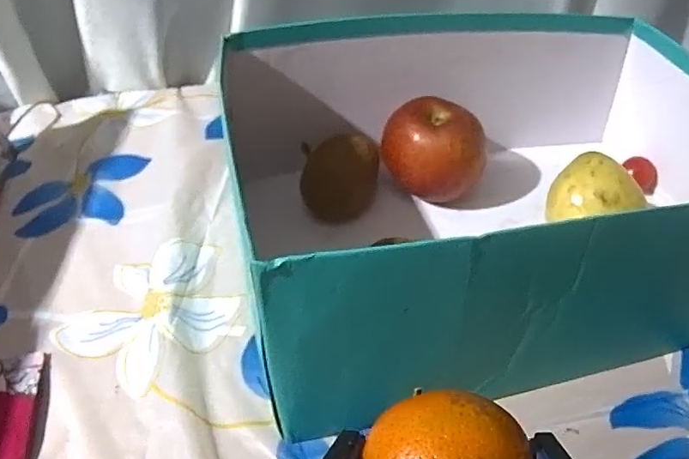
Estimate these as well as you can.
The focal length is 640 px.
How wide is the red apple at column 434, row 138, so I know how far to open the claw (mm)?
65
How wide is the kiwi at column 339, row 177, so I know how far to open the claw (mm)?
47
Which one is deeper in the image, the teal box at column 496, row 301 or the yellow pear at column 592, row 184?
yellow pear
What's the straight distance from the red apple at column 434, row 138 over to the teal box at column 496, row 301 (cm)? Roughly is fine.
15
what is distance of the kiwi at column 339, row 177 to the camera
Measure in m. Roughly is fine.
0.37
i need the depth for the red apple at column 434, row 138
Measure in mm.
371
